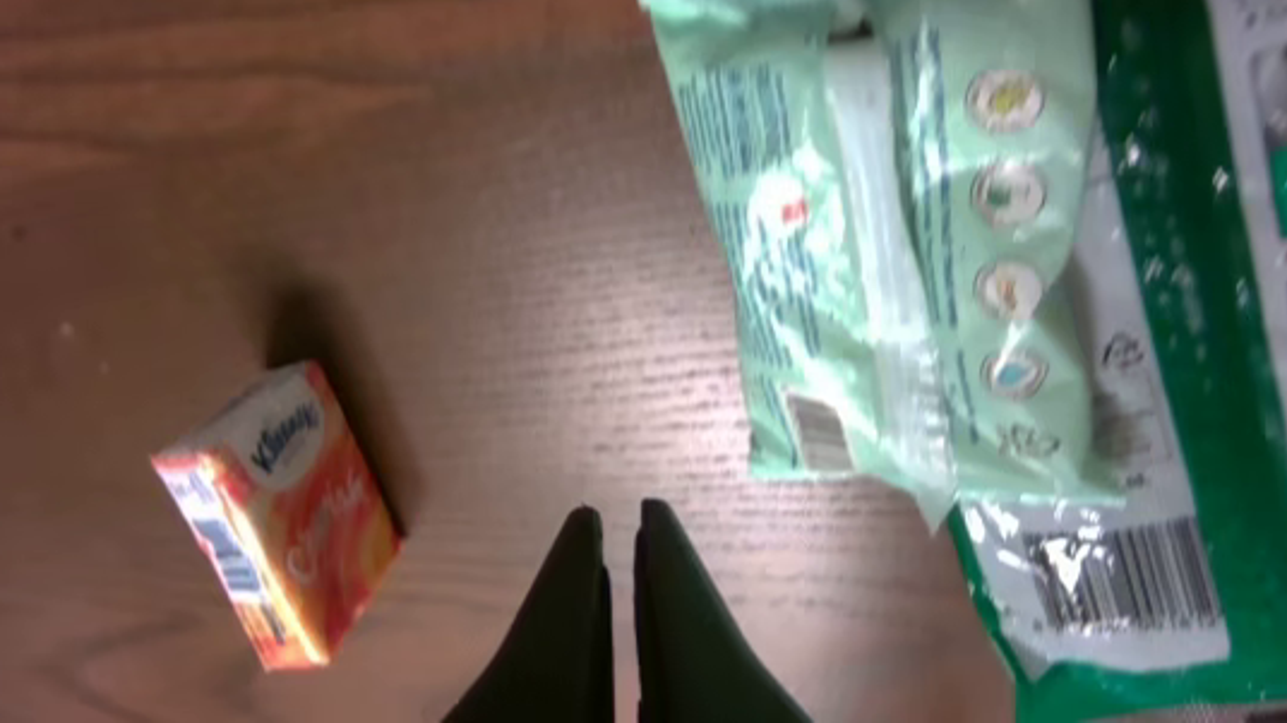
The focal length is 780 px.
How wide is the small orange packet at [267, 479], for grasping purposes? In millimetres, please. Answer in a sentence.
The span of the small orange packet at [267, 479] from edge to edge is 51 mm.
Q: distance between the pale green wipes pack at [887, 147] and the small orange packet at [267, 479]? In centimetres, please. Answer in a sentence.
As the crow flies, the pale green wipes pack at [887, 147] to the small orange packet at [267, 479] is 17.6 cm.
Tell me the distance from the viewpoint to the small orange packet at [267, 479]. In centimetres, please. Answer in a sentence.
The small orange packet at [267, 479] has a depth from the camera of 21.0 cm.
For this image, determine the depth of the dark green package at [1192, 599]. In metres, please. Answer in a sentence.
Seen from the camera, the dark green package at [1192, 599] lies at a depth of 0.182 m.
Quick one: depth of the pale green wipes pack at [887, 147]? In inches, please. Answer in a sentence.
Relative to the camera, the pale green wipes pack at [887, 147] sits at a depth of 5.8 in.
